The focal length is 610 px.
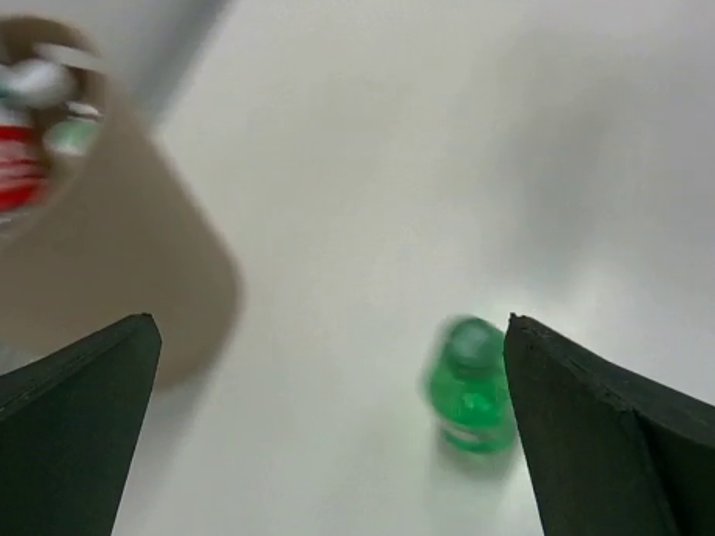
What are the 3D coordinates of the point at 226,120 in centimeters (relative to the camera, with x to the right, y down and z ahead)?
(-14.1, -15.8, 64.8)

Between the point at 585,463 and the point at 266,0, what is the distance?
73.6cm

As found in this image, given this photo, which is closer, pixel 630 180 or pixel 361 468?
pixel 361 468

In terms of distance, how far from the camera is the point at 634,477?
8.3 cm

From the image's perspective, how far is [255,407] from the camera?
48.7 cm

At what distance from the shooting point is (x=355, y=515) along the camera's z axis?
17.05 inches

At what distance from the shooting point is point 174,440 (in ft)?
1.608

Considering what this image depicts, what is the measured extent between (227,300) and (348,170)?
0.175 m

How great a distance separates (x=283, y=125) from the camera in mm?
624

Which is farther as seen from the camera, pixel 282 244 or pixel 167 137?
pixel 167 137

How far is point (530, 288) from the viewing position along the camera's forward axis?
482mm

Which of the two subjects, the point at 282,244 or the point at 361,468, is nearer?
the point at 361,468

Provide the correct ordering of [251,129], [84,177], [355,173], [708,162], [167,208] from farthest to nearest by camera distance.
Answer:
[251,129] > [355,173] > [708,162] > [167,208] > [84,177]

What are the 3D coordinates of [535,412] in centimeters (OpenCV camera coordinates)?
(3.7, 3.0, 12.7)

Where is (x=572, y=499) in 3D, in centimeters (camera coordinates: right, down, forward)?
(3.8, 4.0, 10.7)

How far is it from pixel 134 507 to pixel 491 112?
0.458 meters

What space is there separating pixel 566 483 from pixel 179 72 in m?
0.702

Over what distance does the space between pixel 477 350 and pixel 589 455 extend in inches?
8.17

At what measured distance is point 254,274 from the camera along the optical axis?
548 mm

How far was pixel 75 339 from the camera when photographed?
1.248ft

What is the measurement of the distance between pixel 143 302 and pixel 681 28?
0.536m

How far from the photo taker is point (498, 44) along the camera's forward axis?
609 mm

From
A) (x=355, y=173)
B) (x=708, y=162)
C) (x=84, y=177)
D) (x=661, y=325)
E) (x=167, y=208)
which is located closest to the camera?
(x=84, y=177)
